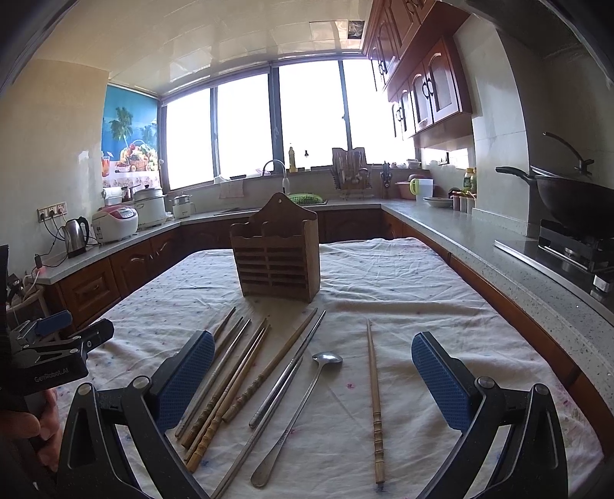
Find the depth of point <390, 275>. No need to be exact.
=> Looks like 0.47 m.
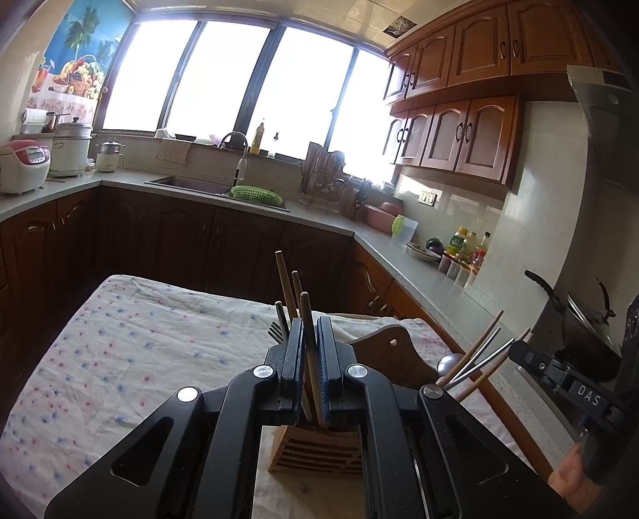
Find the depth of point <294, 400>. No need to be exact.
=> Looks like 0.07 m.
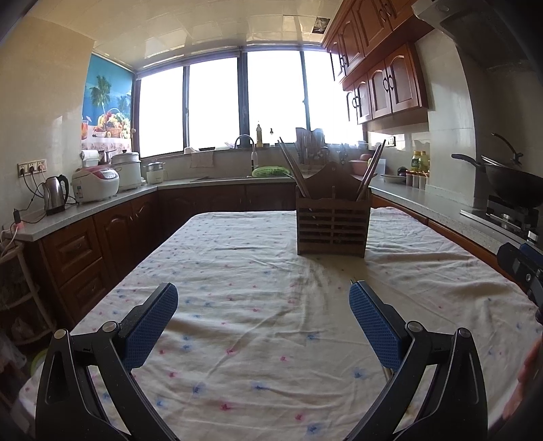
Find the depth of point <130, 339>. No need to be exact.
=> Looks like 0.06 m.
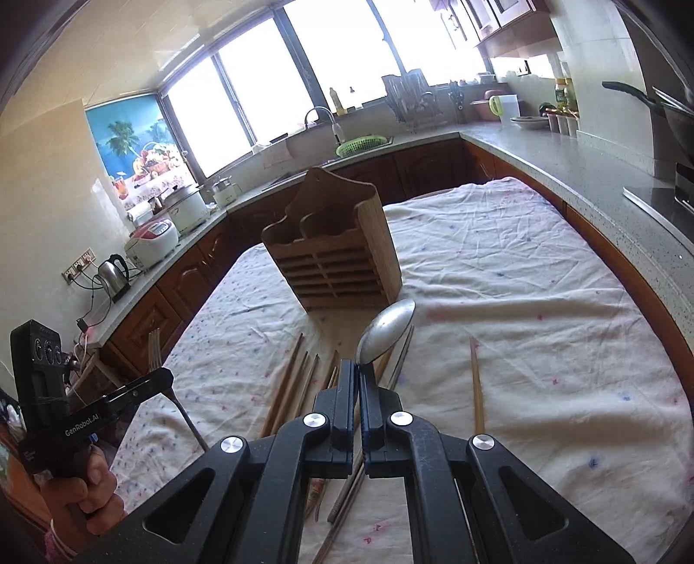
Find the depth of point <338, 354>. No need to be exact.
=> Looks like 0.31 m.
